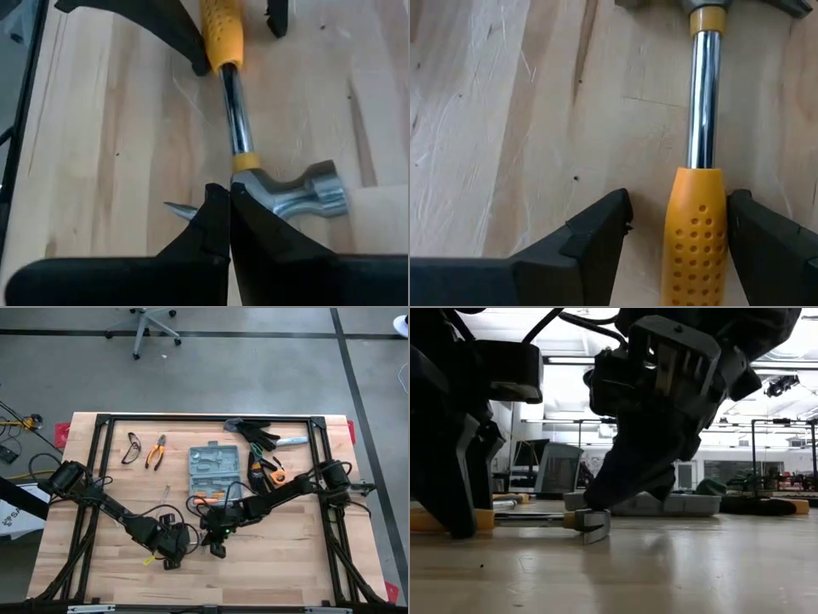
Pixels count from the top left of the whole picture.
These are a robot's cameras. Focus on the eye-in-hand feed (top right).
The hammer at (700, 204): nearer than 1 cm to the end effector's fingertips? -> Nope
